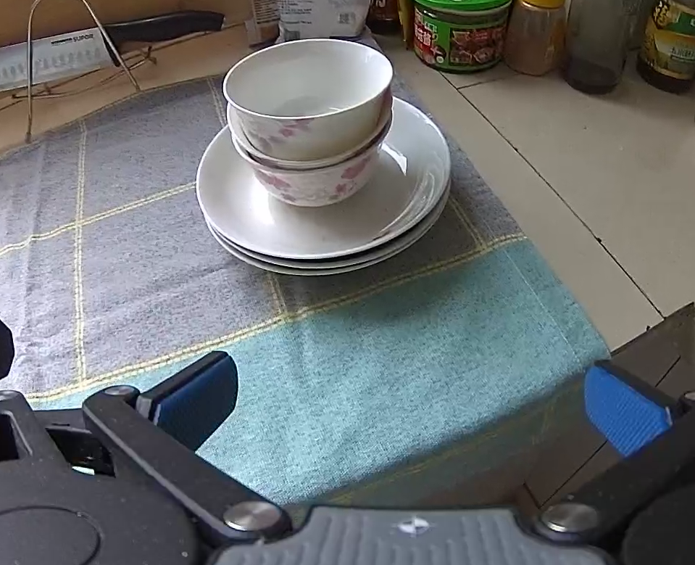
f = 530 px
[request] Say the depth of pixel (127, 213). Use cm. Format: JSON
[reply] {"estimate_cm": 42.2}
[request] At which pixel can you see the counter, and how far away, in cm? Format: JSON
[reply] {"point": [614, 202], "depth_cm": 39.9}
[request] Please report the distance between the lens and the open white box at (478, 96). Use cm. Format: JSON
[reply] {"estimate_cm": null}
